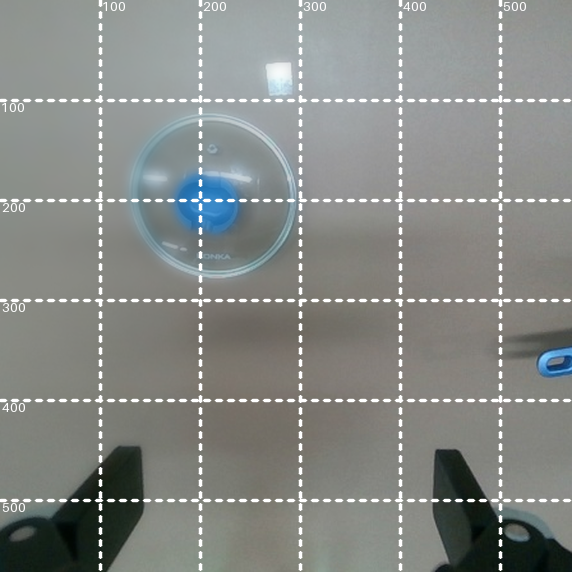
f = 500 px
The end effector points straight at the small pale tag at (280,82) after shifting 32 mm to the left and 222 mm up.
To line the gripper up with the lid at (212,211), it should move 95 mm to the left and 92 mm up.
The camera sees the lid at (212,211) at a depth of 475 mm.
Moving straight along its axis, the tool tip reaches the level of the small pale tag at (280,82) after 353 mm.
